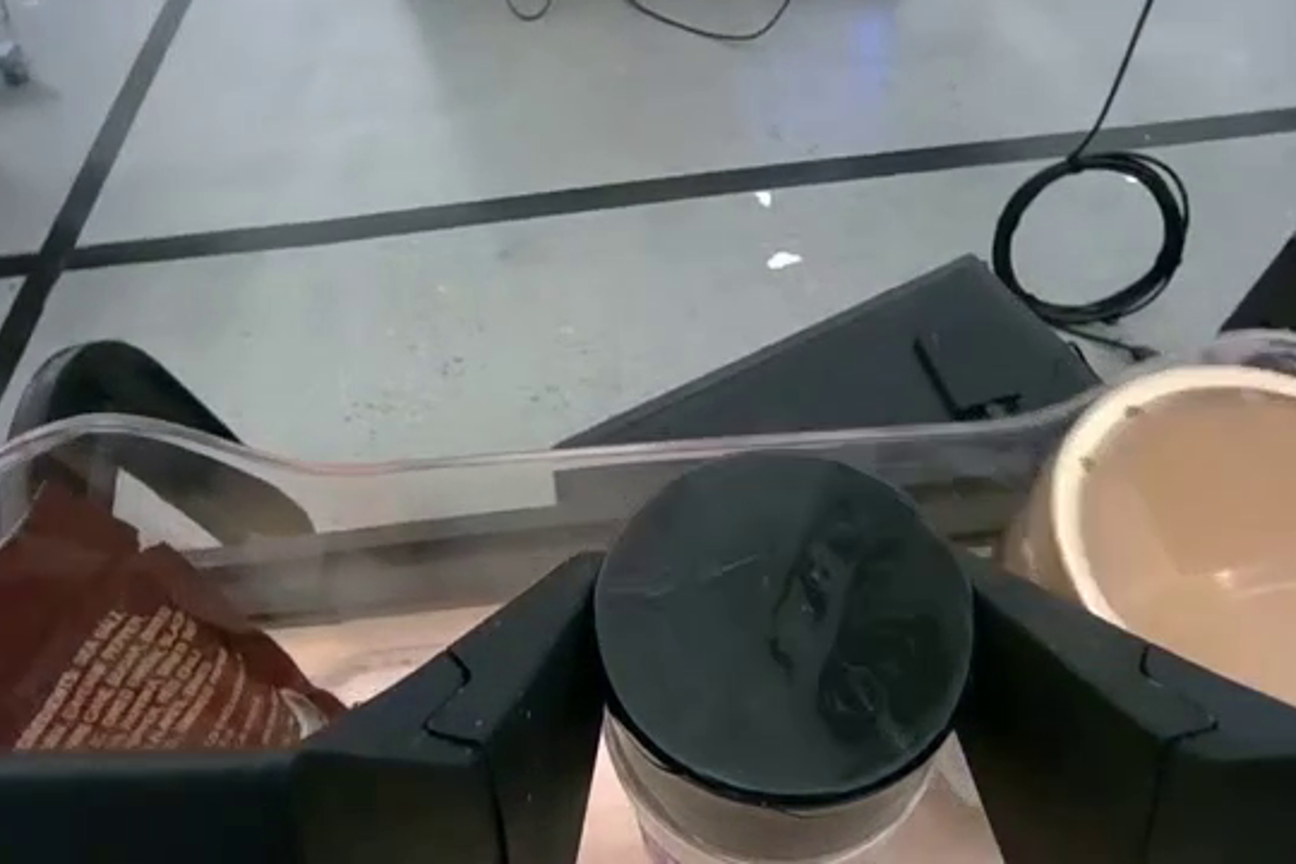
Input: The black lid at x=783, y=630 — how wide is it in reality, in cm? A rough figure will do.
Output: 4
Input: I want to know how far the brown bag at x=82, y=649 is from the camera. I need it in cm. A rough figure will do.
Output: 10
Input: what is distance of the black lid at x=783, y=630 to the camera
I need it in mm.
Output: 89
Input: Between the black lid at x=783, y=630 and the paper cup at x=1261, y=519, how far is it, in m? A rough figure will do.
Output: 0.06
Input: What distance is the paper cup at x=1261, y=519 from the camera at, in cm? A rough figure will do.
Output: 10
